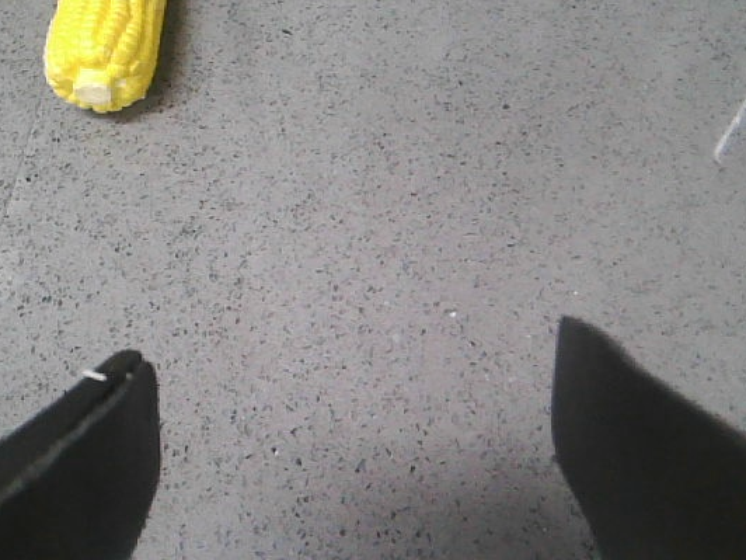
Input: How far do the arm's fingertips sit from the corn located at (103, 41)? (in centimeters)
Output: Approximately 25.1 centimeters
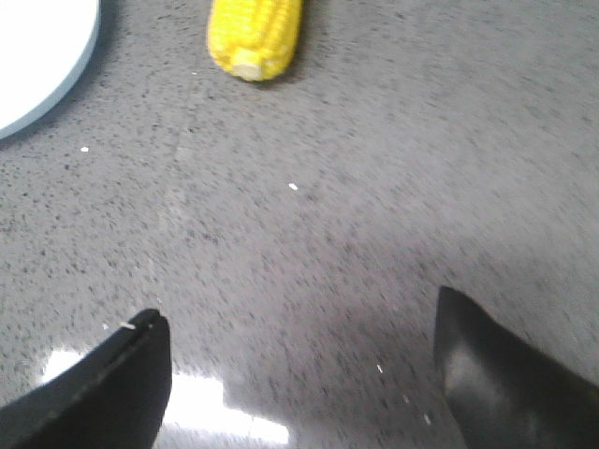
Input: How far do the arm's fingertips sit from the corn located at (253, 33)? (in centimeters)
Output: Approximately 18.5 centimeters
